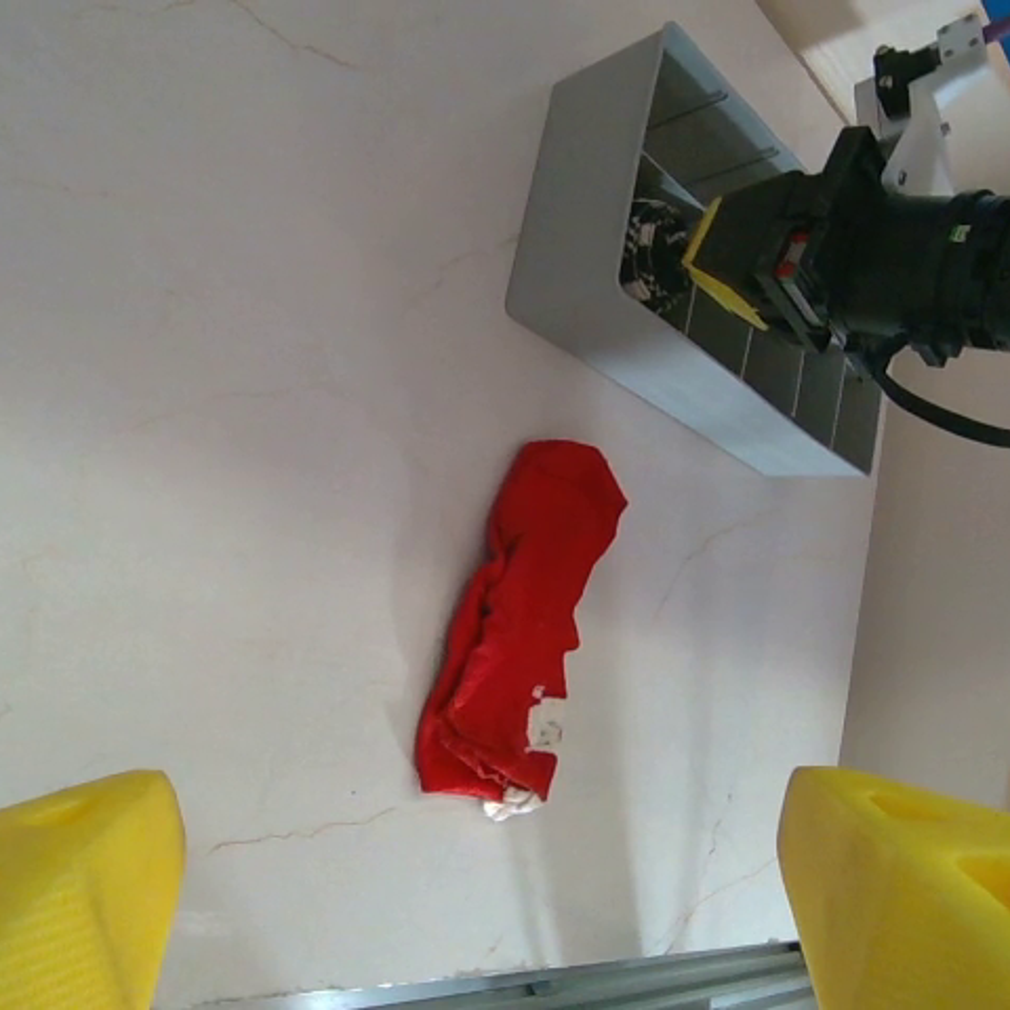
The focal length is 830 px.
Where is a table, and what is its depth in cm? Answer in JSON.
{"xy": [108, 419], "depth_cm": 31.7}
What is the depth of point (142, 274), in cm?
32.5
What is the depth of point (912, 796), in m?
0.08
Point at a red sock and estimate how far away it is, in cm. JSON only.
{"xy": [516, 621], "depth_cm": 43.9}
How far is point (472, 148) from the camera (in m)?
0.44
